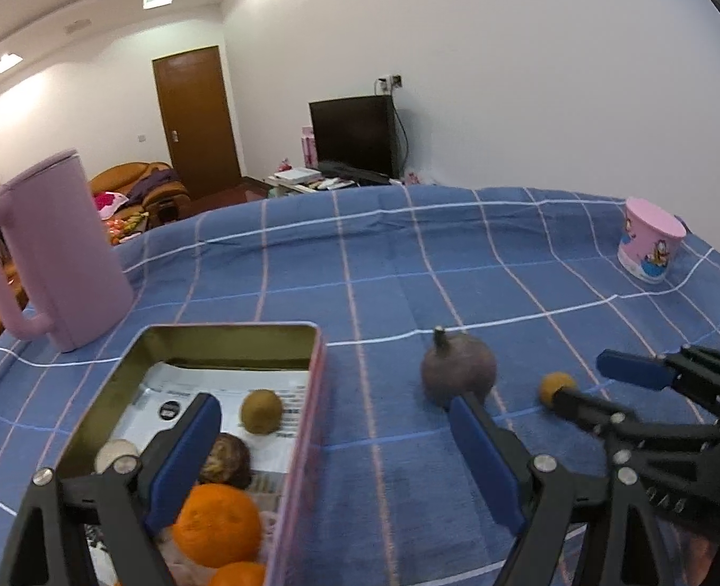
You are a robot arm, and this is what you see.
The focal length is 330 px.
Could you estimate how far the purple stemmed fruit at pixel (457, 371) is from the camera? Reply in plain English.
It's about 17.7 cm away.
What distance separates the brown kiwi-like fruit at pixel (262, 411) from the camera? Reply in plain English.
Its depth is about 18.2 cm.
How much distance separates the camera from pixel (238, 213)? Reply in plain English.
Roughly 37.9 cm from the viewpoint.
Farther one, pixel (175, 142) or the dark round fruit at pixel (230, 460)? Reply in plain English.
Pixel (175, 142), I'd say.
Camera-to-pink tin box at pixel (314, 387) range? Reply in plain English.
That's 17.0 cm.
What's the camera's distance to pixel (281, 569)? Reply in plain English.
It's roughly 8.8 cm from the lens.
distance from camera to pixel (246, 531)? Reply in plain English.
I'd estimate 11.1 cm.
